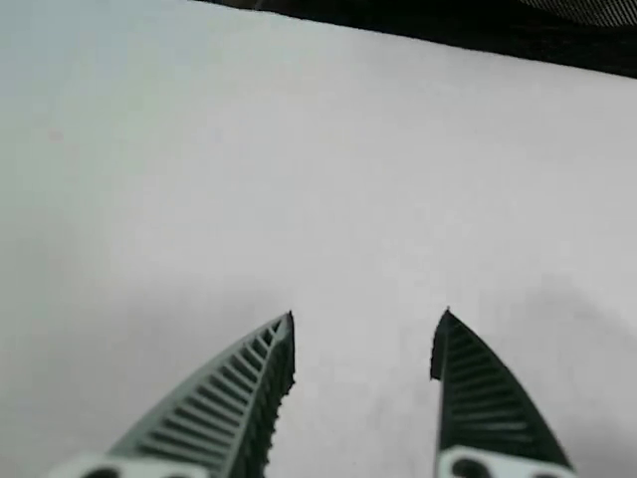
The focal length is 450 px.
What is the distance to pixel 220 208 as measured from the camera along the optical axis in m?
0.273

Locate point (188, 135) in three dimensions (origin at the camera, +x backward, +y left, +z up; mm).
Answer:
(-307, 88, 69)

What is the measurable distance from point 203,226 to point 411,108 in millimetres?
173

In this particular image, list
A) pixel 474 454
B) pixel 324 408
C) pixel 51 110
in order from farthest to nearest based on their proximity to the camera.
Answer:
pixel 51 110, pixel 324 408, pixel 474 454

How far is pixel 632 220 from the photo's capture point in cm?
27.4

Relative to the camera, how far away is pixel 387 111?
326mm

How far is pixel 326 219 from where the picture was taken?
0.270m

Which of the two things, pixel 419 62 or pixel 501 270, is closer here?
pixel 501 270

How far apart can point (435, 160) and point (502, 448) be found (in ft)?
0.785

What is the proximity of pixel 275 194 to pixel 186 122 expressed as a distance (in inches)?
3.55

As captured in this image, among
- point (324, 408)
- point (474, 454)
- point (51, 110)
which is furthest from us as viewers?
point (51, 110)

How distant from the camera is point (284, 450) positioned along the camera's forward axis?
20.0cm

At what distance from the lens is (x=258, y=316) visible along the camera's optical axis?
0.235m

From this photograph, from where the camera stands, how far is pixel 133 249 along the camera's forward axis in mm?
255

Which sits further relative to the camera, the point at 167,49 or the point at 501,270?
the point at 167,49

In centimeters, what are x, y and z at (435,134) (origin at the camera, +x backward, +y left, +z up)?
(-31.2, -8.2, 7.1)

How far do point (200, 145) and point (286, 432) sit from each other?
0.190 meters

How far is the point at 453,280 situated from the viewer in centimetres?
24.9

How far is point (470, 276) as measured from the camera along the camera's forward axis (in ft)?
0.821

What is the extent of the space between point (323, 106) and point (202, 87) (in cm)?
9.2

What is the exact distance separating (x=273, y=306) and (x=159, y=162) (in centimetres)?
12.8

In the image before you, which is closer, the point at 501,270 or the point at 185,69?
the point at 501,270

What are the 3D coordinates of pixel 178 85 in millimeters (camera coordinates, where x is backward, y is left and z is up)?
(-337, 104, 113)
